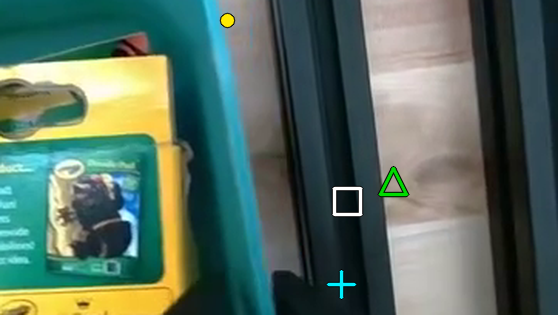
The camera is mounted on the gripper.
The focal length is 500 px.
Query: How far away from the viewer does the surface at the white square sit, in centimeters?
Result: roughly 14.2 centimeters
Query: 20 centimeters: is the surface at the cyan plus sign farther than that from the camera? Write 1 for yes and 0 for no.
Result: 0
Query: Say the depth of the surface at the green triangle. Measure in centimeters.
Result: roughly 15.1 centimeters
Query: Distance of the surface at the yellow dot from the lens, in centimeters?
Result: roughly 14.5 centimeters
